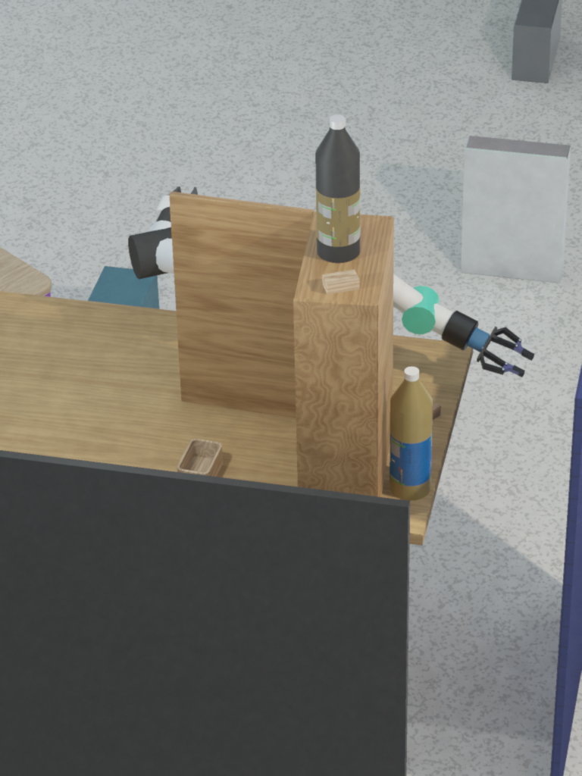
How far into the scene is the tray at (201, 458), counting from the camera, in m? Digits only. 5.27
Estimate the camera's range to the bottle at (337, 195). [m] Digits only. 4.79
Compute the depth of the point at (358, 334) in camera coordinates. [m] Digits only. 4.82
What distance separates the block at (340, 282) from the camera, in m? Digits only. 4.79
